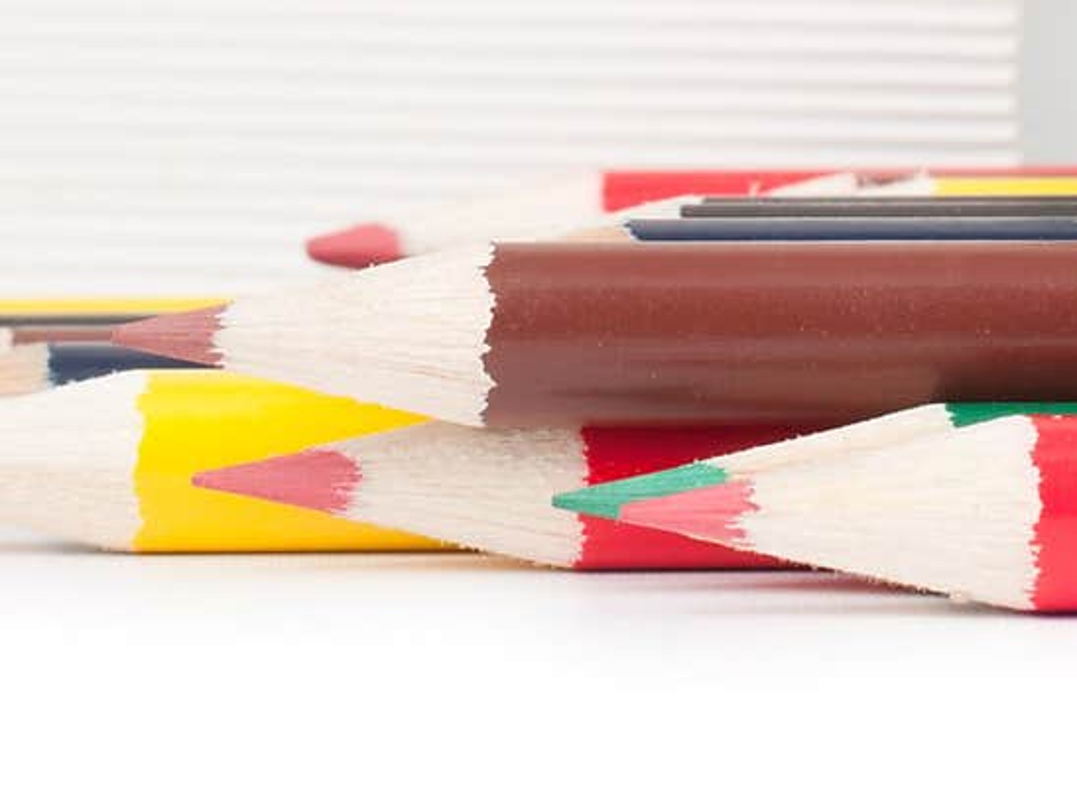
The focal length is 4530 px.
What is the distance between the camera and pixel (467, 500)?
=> 17.1 cm
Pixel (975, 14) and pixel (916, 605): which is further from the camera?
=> pixel (975, 14)
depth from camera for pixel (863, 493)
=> 16.3 cm
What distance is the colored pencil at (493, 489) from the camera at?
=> 17.1 cm
